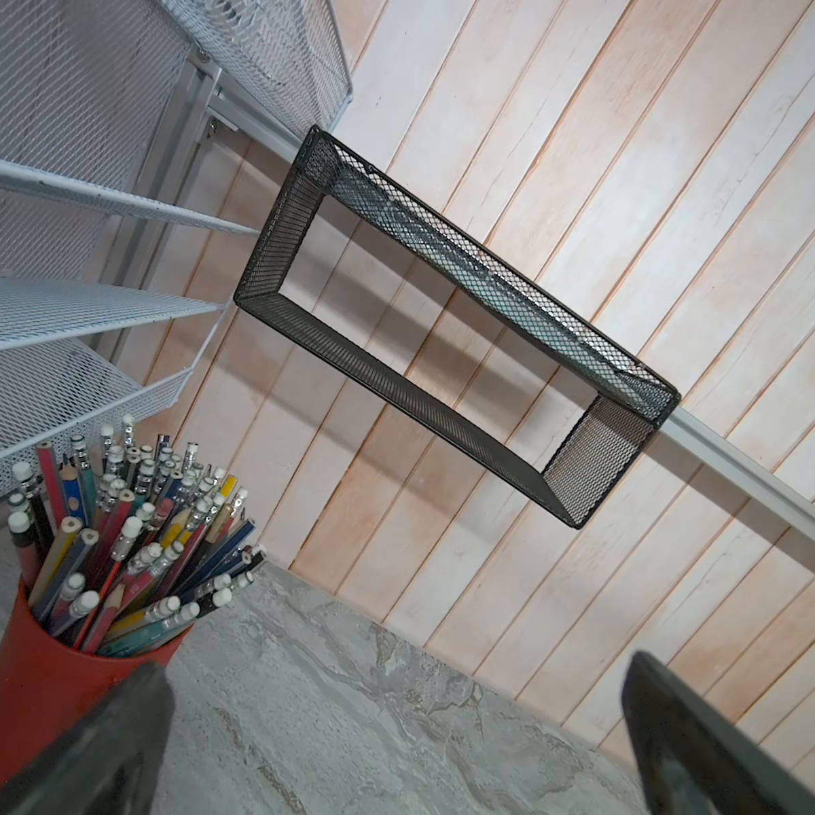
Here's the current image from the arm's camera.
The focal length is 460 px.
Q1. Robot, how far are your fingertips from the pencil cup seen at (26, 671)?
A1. 9.3 inches

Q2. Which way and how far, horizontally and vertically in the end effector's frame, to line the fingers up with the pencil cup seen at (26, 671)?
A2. left: 7.3 inches and down: 4.7 inches

